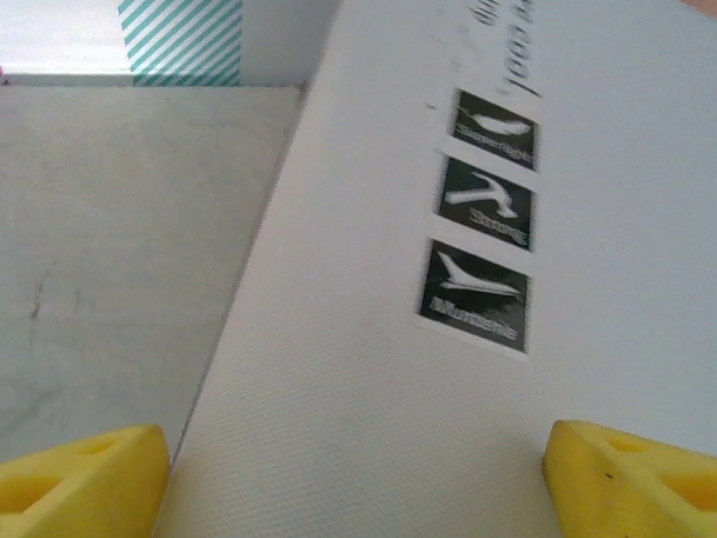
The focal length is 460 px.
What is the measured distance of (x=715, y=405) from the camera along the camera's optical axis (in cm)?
12.1

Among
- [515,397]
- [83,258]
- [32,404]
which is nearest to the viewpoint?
[515,397]

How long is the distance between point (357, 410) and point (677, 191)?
14.0cm

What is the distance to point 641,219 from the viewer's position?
14.9 centimetres

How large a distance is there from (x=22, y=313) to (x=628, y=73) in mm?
339

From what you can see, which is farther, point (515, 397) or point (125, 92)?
point (125, 92)

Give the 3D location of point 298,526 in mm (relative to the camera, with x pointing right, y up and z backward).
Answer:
(-11, -46, -82)

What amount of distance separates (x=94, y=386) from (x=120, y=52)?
252 millimetres

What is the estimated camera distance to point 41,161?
318 mm

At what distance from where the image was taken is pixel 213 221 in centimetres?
33.3

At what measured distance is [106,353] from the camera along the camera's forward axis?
27.5cm

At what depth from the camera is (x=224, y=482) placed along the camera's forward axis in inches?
3.33

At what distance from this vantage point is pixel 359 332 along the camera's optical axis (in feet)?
0.342

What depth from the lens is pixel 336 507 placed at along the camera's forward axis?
0.085m

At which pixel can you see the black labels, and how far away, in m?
(485, 204), 0.134 m

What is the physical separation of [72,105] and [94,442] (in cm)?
34.9

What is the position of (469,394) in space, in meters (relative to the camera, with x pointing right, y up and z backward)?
(0.025, -0.029, -0.104)

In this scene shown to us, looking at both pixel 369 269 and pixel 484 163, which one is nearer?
pixel 369 269
